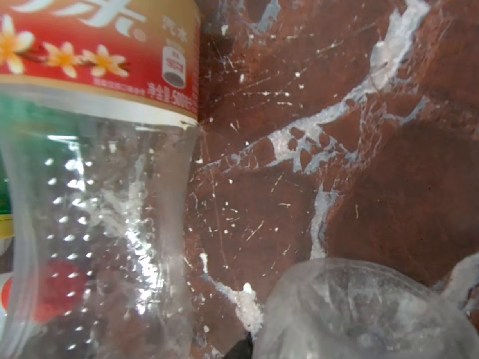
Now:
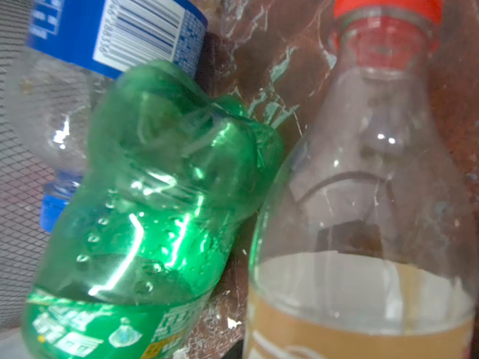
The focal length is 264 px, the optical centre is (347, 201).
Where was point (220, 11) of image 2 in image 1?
out of view
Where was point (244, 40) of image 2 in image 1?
out of view
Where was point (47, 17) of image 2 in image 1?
out of view
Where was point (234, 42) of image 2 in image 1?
out of view
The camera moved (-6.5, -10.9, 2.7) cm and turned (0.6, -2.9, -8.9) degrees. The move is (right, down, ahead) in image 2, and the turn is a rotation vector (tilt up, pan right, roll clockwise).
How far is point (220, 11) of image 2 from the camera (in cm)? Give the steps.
Match in image 1: out of view, so can't triangulate
Depth: about 14.2 cm
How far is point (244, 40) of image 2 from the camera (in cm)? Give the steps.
Match in image 1: out of view, so can't triangulate
Depth: about 13.6 cm
